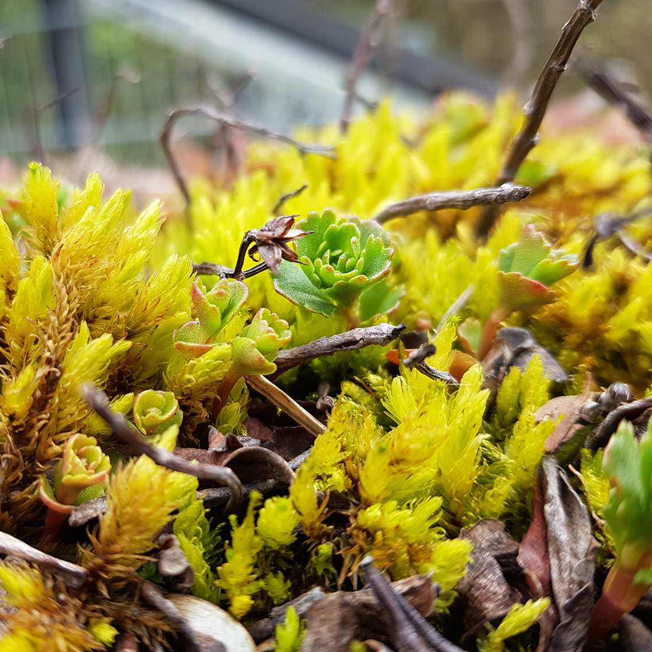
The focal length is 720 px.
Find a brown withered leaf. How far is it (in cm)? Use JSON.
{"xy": [485, 578], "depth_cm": 8.9}
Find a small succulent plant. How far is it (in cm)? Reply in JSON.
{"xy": [521, 284], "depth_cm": 10.4}
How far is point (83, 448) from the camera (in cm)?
8.6
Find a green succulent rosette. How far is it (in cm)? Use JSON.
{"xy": [334, 262], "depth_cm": 10.5}
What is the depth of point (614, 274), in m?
0.126
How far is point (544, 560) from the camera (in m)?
0.090
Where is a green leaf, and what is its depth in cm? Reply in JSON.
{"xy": [302, 288], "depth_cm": 10.4}
